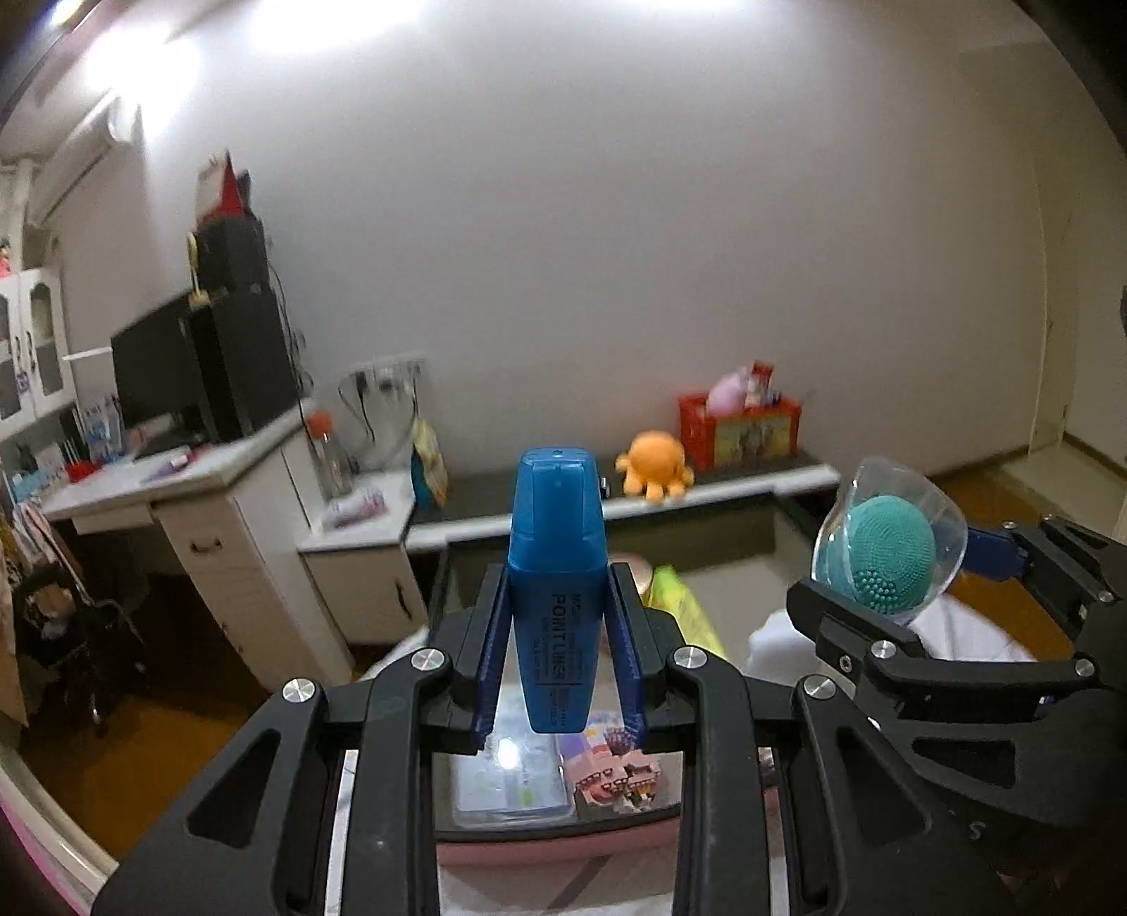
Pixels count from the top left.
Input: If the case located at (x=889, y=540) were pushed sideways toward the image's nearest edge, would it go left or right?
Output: right
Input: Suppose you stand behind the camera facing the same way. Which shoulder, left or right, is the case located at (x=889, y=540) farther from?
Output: left
